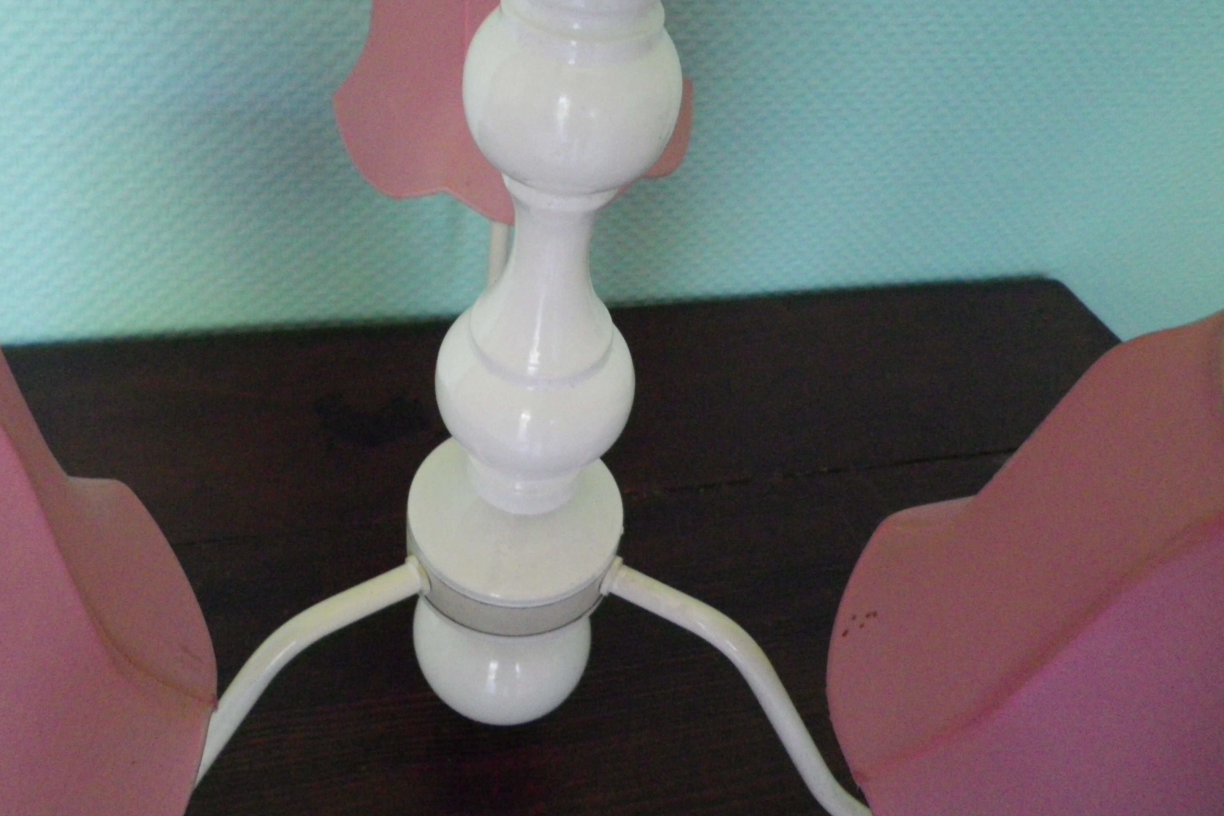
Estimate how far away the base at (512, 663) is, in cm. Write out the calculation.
Edge pixels: (415, 651), (589, 651)
Actual size ≈ 6.1 cm
Size in pixels = 589 - 415 = 174 px
Focal length ≈ 1100 px
Depth = focal length · actual size / size in pixels = 1100 · 6.1 / 174 = 38.6 cm
